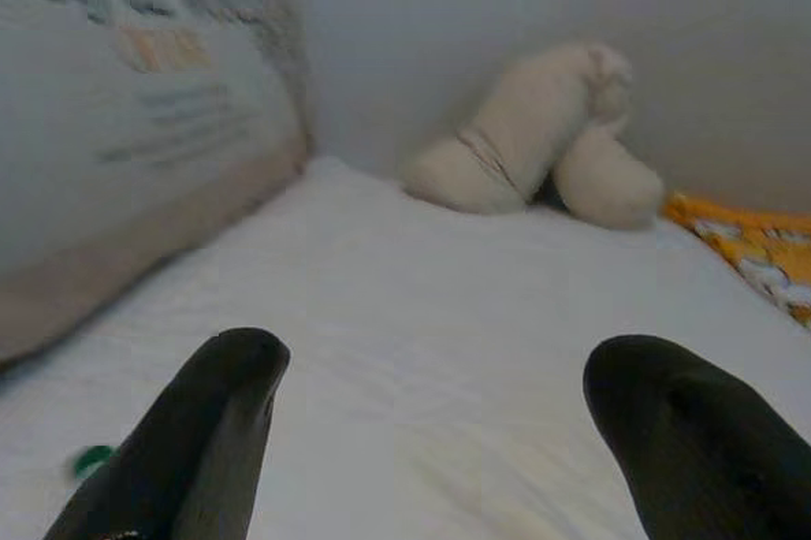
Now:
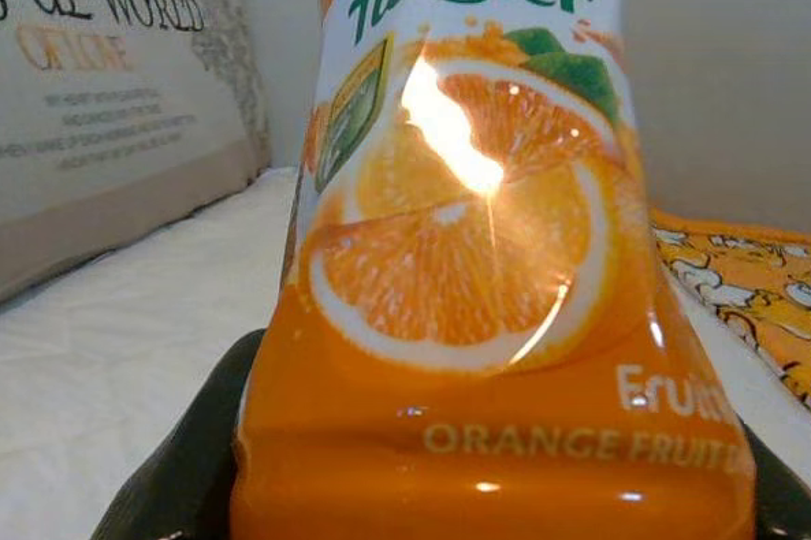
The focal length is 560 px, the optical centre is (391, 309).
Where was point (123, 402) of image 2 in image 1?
hidden
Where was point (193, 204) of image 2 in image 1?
[254, 200]
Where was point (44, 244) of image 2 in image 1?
[140, 247]
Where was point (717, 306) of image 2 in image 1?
[791, 307]
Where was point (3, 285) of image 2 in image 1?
[108, 290]
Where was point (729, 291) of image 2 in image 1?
[800, 291]
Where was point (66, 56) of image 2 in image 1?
[154, 56]
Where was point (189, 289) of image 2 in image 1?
[276, 290]
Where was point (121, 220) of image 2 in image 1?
[200, 220]
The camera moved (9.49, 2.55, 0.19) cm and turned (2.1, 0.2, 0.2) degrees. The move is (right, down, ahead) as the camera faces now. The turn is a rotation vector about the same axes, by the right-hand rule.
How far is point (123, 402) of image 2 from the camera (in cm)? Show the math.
Match in image 1: hidden, so can't triangulate
Depth by eye ≈ 42.1 cm
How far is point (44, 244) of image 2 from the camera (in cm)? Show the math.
Match in image 1: (140, 247)
Lens distortion: small
With the camera's turn undone = (140, 247) rotated by (-2.1, -0.2, -0.2) degrees = (138, 268)
Shift in x = 138 − 44 = 94 px
Pixels from centre = 138 − 391 = -253 px
Depth = (focal length × move right − pixels from centre × move ahead) ÷ shift = (560 × 9.49 − (-253) × 0.19) ÷ 94 = (5314.4 − (-48.07)) ÷ 94 = 5362.47 ÷ 94 = 57.0 cm
